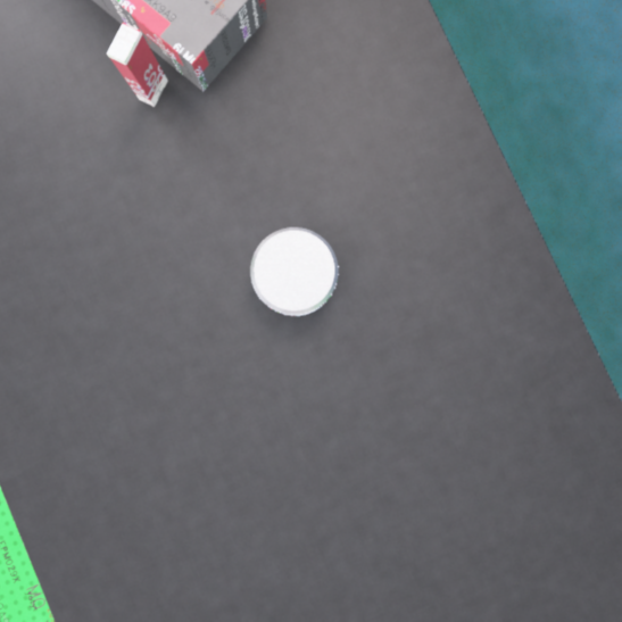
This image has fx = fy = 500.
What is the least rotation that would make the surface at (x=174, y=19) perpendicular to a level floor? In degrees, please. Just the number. 90
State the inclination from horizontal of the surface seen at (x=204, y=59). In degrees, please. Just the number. 89
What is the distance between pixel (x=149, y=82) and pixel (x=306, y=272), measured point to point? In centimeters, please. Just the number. 24.4
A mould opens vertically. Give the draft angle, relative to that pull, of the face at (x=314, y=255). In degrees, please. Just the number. 90
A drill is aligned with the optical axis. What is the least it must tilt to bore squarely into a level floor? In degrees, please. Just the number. 2
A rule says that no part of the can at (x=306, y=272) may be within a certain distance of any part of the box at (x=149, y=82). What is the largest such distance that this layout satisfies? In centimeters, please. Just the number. 18.8
